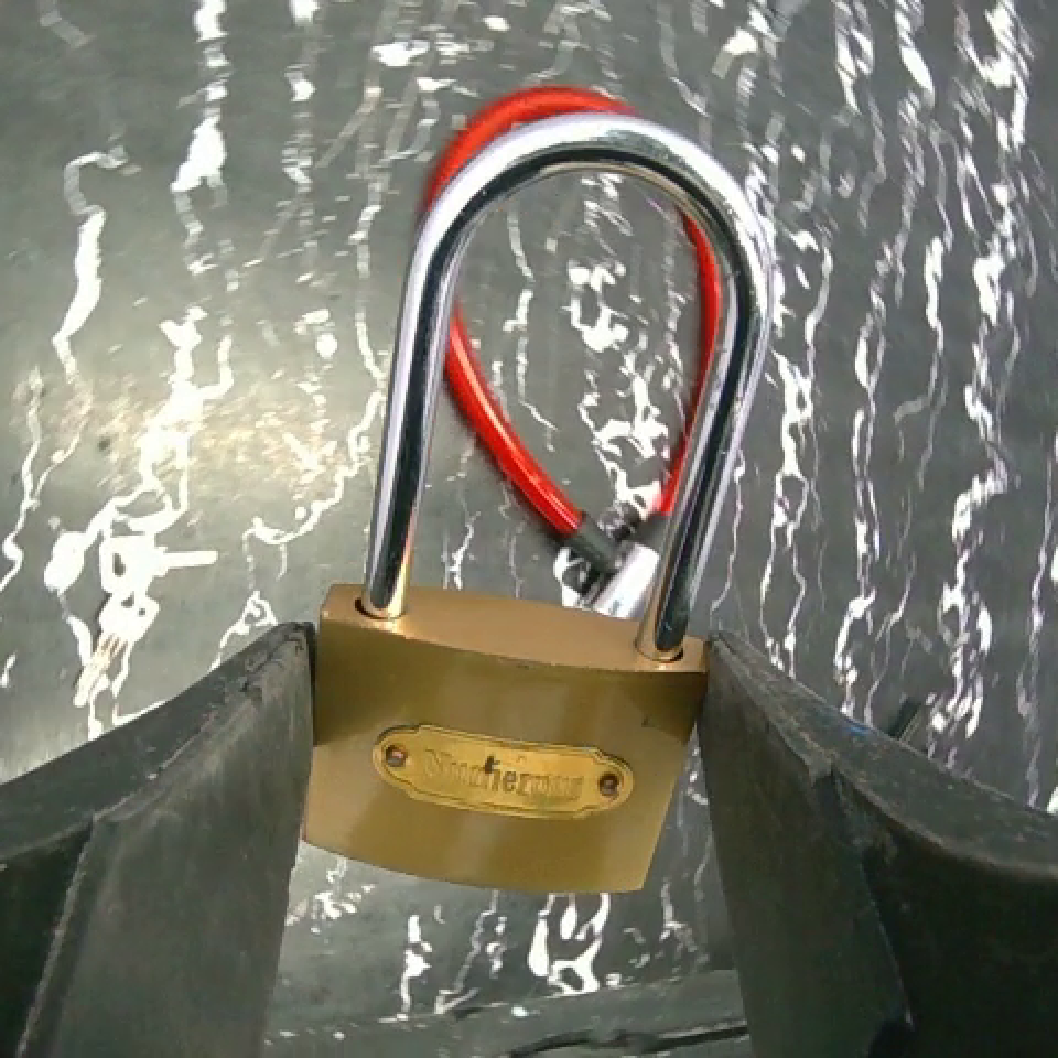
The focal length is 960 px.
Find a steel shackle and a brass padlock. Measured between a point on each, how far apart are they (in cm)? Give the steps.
Steel shackle: at (624, 144), depth: about 11.0 cm
Brass padlock: at (508, 706), depth: about 13.0 cm
Difference in the image plane: about 7.0 cm
Depth difference = 13.0 - 11.0 = 2.0 cm
Distance = sqrt(difference in the image plane^2 + depth difference^2) = sqrt(7.0^2 + 2.0^2) = 7.3 cm
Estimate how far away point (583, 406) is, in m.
0.454
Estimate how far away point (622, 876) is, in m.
0.147
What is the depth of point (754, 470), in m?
0.507
